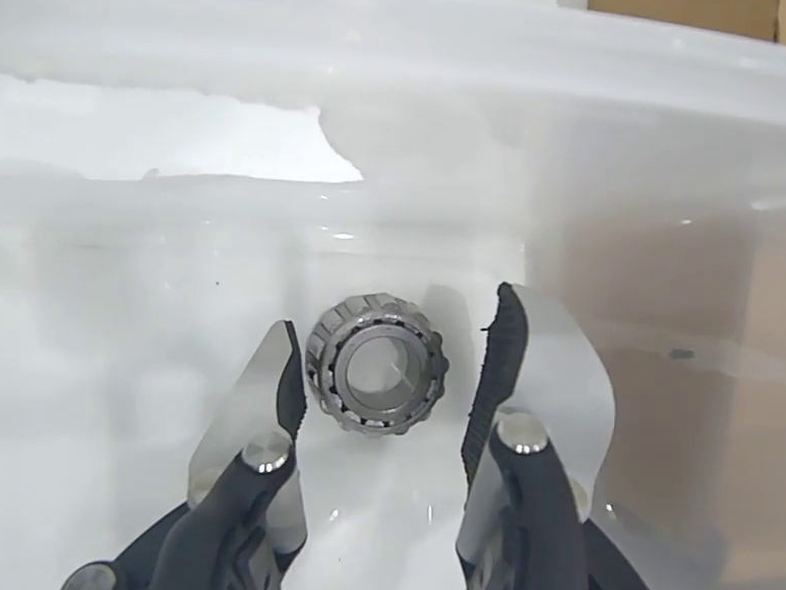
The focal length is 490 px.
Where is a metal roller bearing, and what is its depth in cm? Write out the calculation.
Location: (374, 355)
Edges: (319, 403), (431, 326)
Span in the image = √((431 − 319)² + (403 − 326)²) = 136 px
Actual span ≈ 3.5 cm
Distance = focal length × actual span / span in the image = 490 × 3.5 / 136 = 12.6 cm
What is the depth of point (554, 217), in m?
0.13
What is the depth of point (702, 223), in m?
0.09
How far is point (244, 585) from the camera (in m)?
0.07
